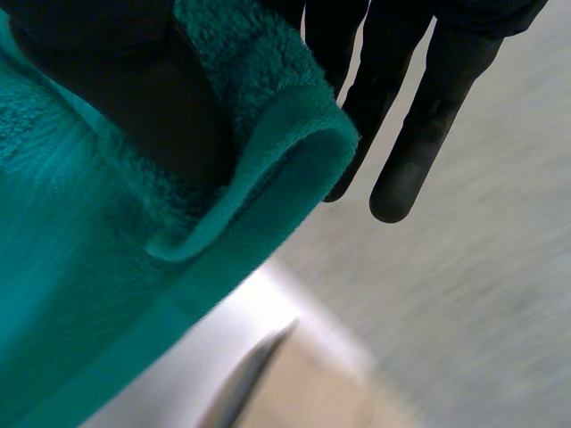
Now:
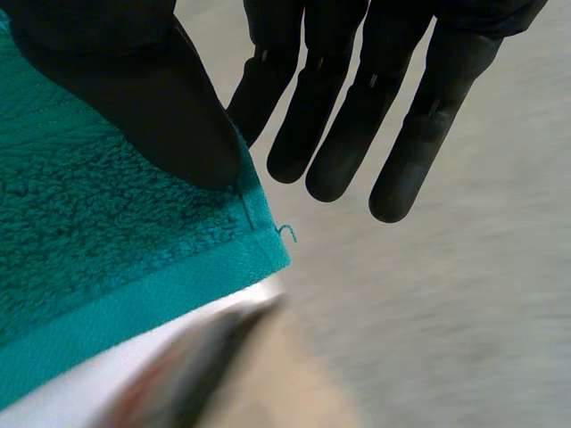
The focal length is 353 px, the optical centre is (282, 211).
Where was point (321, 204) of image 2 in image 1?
[315, 229]
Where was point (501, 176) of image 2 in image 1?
[458, 149]
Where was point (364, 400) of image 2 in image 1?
[422, 389]
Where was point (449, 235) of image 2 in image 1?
[435, 216]
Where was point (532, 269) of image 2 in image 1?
[521, 219]
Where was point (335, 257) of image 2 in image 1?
[345, 270]
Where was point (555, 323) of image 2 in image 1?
[564, 259]
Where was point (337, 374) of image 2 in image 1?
[389, 373]
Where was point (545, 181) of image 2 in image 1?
[498, 139]
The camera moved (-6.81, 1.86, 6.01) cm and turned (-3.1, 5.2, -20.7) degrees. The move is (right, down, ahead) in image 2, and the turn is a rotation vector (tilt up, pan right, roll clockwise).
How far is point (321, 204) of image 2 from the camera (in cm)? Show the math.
In image 1: (315, 229)
Lens distortion: small
Without the rotation = (315, 229) rotated by (3.1, -5.2, 20.7) degrees = (278, 215)
Disparity in x = 278 - 321 = -43 px
Pixels from centre = 278 - 282 = -4 px
Depth = (focal length * move right - pixels from centre * move ahead) / disparity = (353 * (-6.81) - (-4) * 6.01) / (-43) = (-2403.93 - (-24.04)) / (-43) = -2379.89 / (-43) = 55.3 cm
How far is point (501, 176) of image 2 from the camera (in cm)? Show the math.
In image 1: (458, 149)
Lens distortion: small
Without the rotation = (458, 149) rotated by (3.1, -5.2, 20.7) degrees = (434, 191)
Disparity in x = 434 - 501 = -67 px
Pixels from centre = 434 - 282 = 152 px
Depth = (focal length * move right - pixels from centre * move ahead) / disparity = (353 * (-6.81) - 152 * 6.01) / (-67) = (-2403.93 - 913.52) / (-67) = -3317.45 / (-67) = 49.5 cm
